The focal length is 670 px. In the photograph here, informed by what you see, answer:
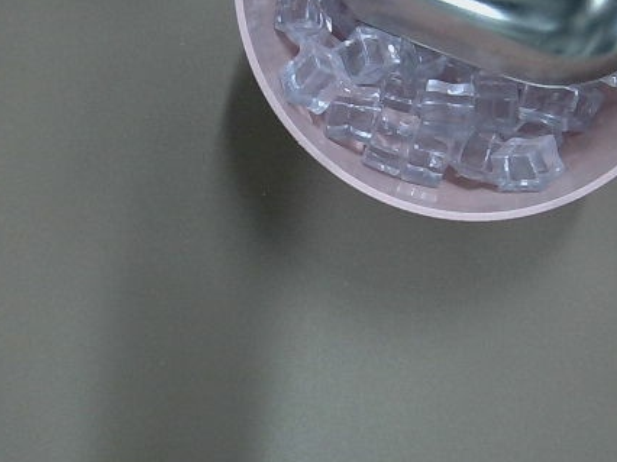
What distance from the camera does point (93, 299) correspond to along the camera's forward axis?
37.3 cm

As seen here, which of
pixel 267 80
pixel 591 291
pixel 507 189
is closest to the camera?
pixel 267 80

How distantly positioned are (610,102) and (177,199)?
0.227 m

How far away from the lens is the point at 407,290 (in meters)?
0.365

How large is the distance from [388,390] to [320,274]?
7.4 cm

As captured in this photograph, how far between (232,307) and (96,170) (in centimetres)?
10.5

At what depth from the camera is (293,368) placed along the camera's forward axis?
369mm

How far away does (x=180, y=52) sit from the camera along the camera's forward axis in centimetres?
36.9

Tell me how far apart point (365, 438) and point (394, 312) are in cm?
7.1

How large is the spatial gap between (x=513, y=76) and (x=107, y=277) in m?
0.235

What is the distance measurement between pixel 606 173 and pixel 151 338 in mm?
246

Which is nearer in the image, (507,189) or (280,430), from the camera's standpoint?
(507,189)

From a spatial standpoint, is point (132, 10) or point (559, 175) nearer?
point (559, 175)

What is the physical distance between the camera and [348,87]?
30.7 cm

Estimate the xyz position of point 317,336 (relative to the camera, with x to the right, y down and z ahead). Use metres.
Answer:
(0.005, 0.058, 0.368)

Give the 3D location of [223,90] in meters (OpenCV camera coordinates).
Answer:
(-0.046, -0.077, 0.368)

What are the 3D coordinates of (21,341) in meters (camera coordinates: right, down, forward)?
(-0.155, 0.059, 0.375)

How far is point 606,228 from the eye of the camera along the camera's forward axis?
1.176 ft

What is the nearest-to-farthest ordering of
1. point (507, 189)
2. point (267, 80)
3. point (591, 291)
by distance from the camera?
point (267, 80) → point (507, 189) → point (591, 291)

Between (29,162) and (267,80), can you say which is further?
(29,162)

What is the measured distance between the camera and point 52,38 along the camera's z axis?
37.2 centimetres

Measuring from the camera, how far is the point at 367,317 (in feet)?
1.201

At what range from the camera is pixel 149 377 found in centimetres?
37.2
